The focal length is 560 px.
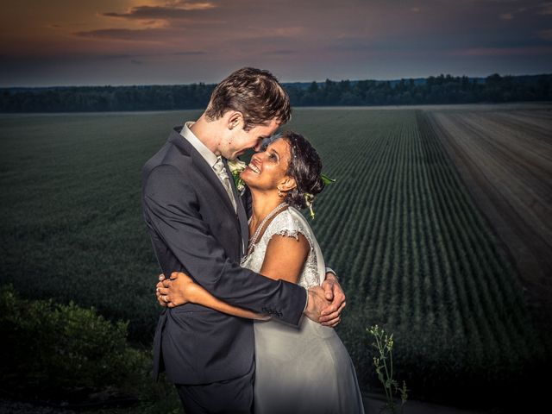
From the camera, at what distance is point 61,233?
23.3 meters

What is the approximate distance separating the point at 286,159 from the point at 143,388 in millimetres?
6111

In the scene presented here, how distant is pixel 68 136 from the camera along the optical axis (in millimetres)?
72500

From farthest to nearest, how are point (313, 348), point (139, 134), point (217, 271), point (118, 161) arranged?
point (139, 134) > point (118, 161) > point (313, 348) > point (217, 271)

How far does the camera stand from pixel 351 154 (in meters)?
49.0

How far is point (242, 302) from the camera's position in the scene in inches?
101

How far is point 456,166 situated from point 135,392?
3275 cm

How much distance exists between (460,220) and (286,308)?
70.4 feet

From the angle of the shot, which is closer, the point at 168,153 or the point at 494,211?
the point at 168,153

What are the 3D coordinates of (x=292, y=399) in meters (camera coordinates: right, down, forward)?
(0.09, 1.01, 2.97)

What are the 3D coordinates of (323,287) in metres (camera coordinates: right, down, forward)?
(0.25, 0.42, 2.97)

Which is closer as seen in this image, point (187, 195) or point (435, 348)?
point (187, 195)

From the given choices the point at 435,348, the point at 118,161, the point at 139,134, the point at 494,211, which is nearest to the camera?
the point at 435,348

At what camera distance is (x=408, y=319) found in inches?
502

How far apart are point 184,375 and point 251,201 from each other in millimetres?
1185

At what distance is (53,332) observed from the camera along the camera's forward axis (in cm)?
927

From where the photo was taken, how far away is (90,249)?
2036 cm

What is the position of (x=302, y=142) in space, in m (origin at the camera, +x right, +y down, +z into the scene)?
(0.15, -0.37, 3.22)

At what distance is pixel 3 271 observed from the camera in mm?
17062

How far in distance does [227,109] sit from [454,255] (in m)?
16.2

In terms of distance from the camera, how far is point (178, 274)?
2707 millimetres

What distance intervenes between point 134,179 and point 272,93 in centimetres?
3828

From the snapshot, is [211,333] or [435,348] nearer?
[211,333]
